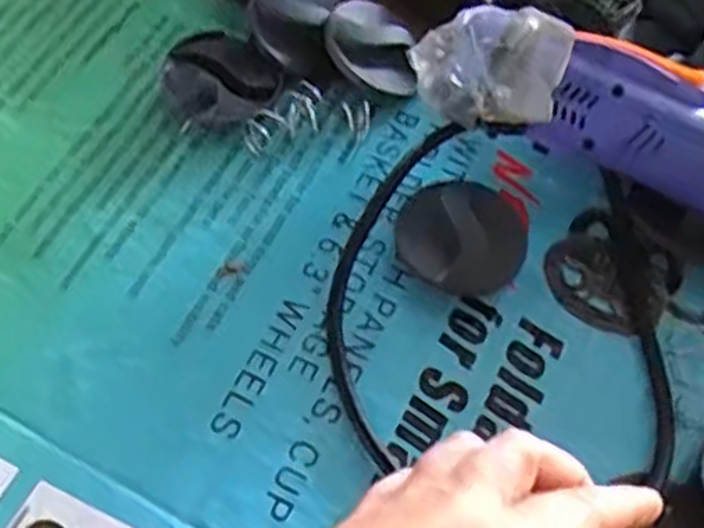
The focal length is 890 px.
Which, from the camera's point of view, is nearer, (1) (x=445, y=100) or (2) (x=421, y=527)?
(2) (x=421, y=527)

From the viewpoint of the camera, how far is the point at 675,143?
376mm

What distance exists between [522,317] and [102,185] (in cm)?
20.0

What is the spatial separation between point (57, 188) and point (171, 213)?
0.175ft

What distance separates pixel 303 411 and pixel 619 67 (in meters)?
0.20

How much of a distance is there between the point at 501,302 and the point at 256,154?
134mm

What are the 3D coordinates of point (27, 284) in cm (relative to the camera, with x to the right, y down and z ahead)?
(-14.0, 0.9, 38.3)

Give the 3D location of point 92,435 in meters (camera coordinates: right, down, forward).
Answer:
(-0.102, 0.067, 0.348)

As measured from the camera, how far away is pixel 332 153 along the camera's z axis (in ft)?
1.41

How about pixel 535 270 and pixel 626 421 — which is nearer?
pixel 626 421

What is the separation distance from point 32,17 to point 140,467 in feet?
0.85

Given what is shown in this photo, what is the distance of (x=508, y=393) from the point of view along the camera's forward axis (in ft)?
1.22

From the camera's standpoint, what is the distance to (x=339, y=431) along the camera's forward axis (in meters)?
0.36

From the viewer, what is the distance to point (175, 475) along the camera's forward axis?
1.118ft

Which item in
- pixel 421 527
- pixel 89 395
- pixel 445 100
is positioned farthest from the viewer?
pixel 445 100

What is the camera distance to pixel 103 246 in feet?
1.29

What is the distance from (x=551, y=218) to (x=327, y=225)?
0.11 m

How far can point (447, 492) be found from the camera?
0.28m

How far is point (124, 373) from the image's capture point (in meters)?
0.36

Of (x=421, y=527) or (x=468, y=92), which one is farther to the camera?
(x=468, y=92)

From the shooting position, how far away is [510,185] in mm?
431

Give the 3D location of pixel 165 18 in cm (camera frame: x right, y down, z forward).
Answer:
(-9.8, -13.0, 47.1)

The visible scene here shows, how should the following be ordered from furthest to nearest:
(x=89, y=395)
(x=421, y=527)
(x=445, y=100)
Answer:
(x=445, y=100)
(x=89, y=395)
(x=421, y=527)
